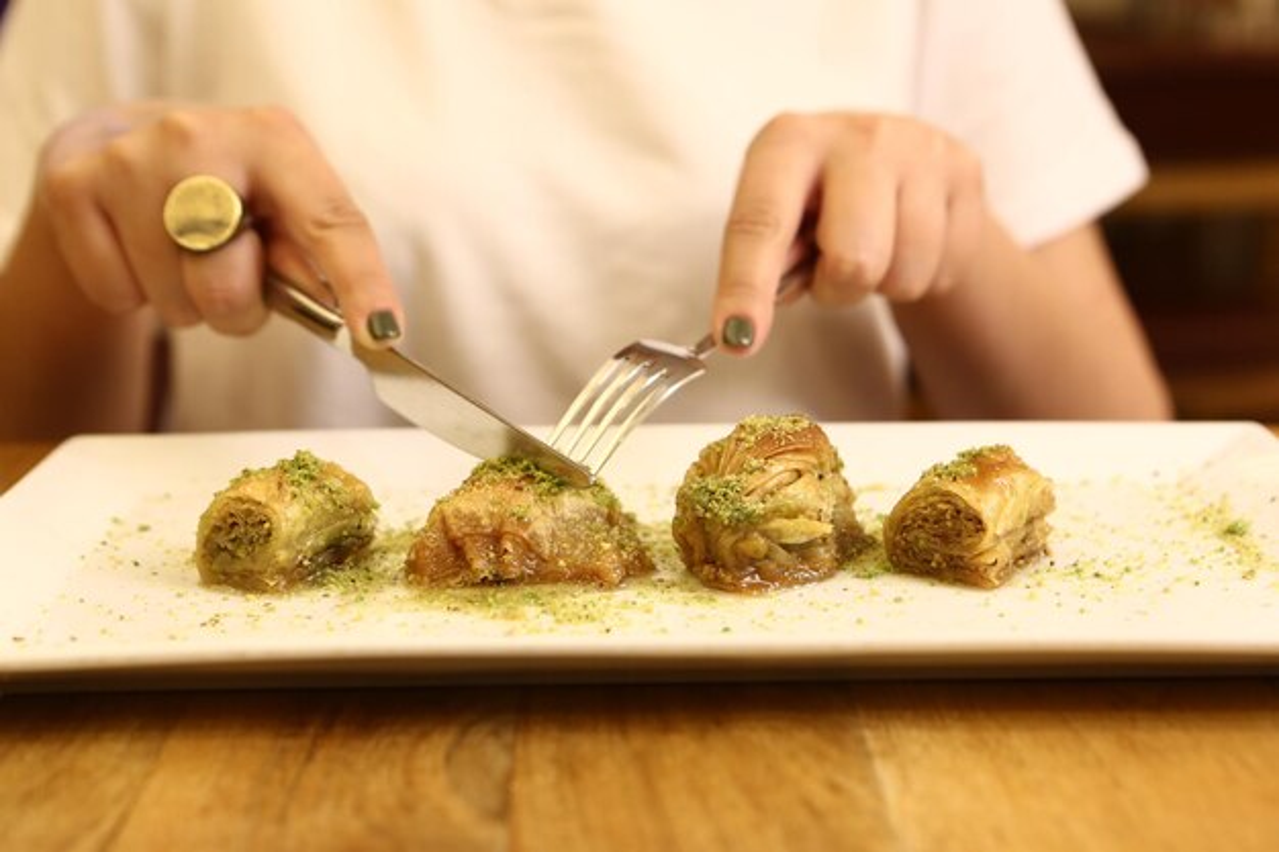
between the ring on finger at <203, 213> and the baklava piece at <526, 532> which is further from camera
Answer in a sentence.
The ring on finger, it's more distant.
How distant is the silver knife at <421, 391> from the fork at <638, 389> in mm? A rough figure will do. Tell me briefly.
roughly 54 millimetres
What's the depth to the spot at <197, 376> in mm? A rough figure will do. Tell me briefly.
Close to 795 millimetres.
what depth is the fork at <638, 389> at
I need it in mm. A rough figure will do. Answer in a sentence.
It's 599 millimetres away.
Find the distance between the silver knife at <421, 391> and the camera. I need it in mm. A rough figure will do. Tell me briefly.
Around 583 millimetres.
what is distance of the spot at <432, 25> to the camera
I need it in mm. A rough figure will do. Tell me briefly.
Roughly 751 millimetres.
